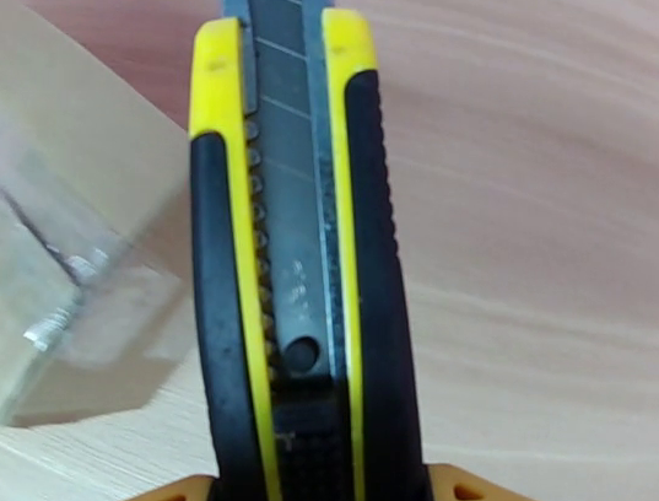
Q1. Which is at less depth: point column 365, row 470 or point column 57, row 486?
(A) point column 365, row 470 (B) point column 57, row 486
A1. A

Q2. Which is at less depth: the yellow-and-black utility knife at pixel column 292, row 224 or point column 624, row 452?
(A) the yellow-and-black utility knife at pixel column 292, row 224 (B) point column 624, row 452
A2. A

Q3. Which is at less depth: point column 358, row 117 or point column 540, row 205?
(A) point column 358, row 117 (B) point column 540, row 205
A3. A

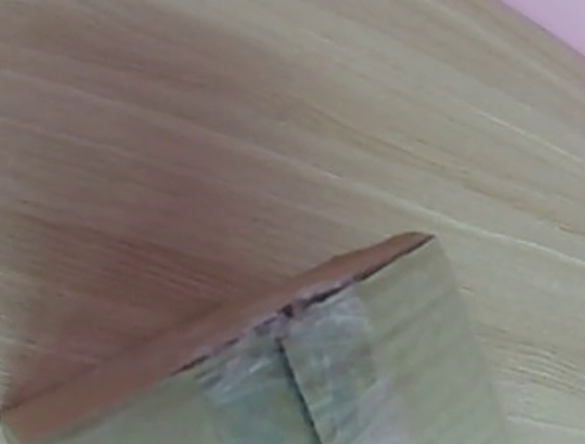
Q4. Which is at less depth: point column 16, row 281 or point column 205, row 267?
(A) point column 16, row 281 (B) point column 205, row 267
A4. A

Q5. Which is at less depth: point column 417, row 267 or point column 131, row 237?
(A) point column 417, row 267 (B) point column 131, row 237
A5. A

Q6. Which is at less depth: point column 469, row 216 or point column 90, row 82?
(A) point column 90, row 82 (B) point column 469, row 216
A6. A

